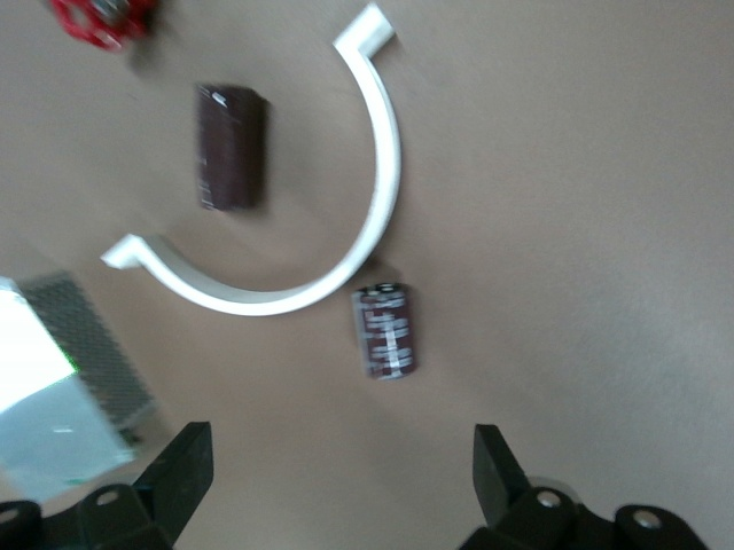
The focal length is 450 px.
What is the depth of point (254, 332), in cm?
27.2
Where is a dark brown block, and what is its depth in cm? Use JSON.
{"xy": [229, 147], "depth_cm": 22.2}
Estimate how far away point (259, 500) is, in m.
0.303
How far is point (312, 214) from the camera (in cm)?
24.8
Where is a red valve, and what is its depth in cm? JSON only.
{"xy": [98, 17], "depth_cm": 20.8}
